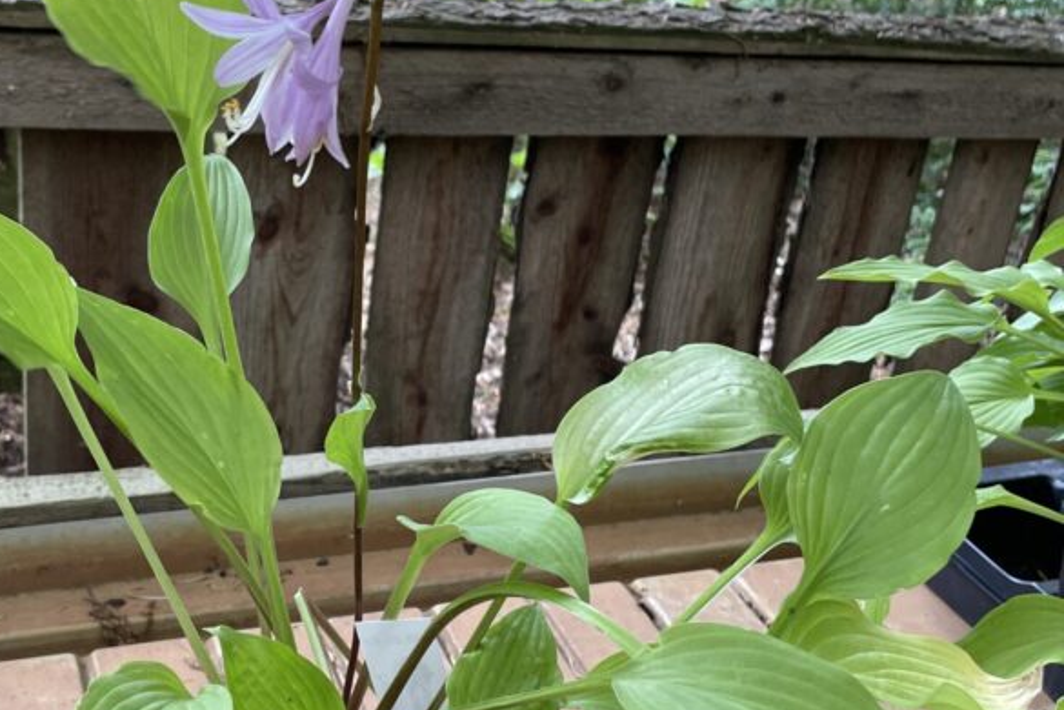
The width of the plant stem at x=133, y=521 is 0.005 m.
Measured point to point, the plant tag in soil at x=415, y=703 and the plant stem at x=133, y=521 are 0.165 m apart.
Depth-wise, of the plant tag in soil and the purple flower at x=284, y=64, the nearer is the purple flower.
